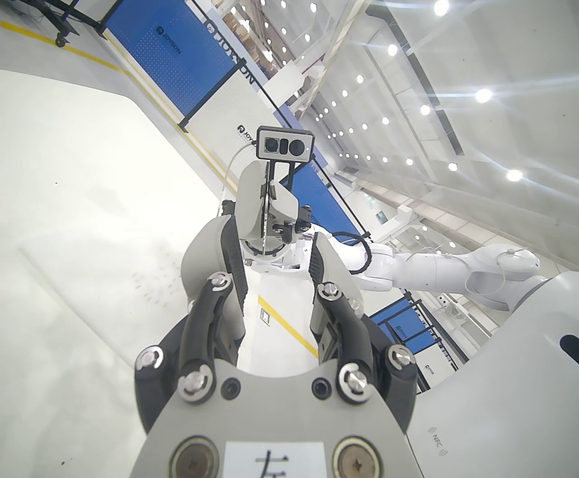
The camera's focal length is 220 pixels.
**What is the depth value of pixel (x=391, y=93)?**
4722 millimetres

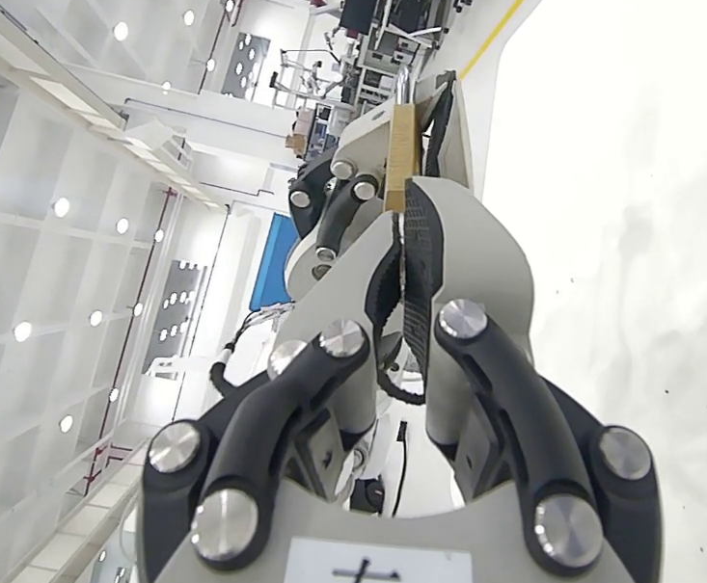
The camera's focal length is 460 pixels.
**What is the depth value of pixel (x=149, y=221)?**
5924 millimetres

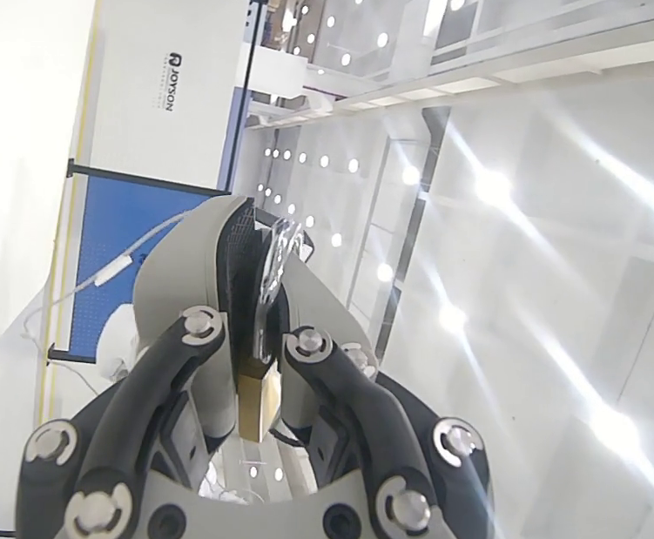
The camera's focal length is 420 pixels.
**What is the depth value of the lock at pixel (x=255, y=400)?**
121 millimetres

